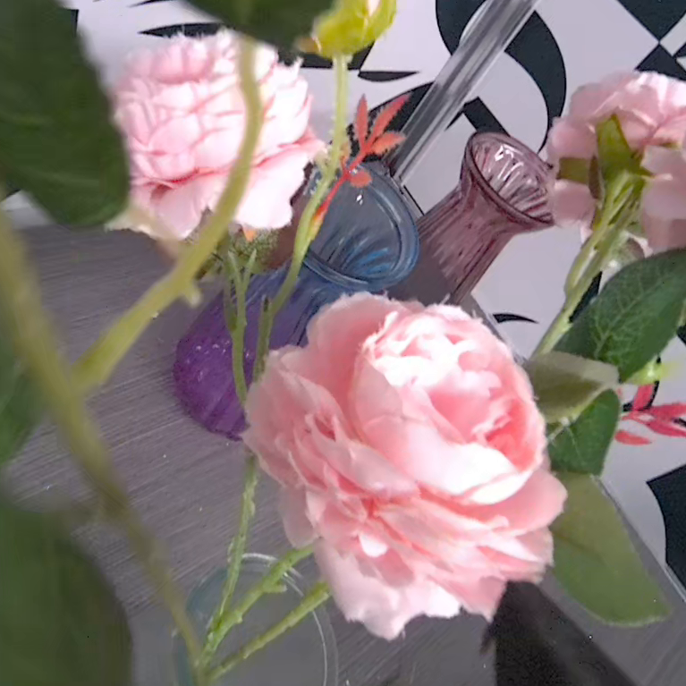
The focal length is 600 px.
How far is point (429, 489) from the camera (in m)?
0.127
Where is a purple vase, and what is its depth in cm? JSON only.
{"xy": [495, 207], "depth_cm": 48.0}
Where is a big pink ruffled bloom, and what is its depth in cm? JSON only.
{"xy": [394, 434], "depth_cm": 12.9}
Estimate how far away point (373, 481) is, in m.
0.129
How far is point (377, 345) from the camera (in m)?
0.141
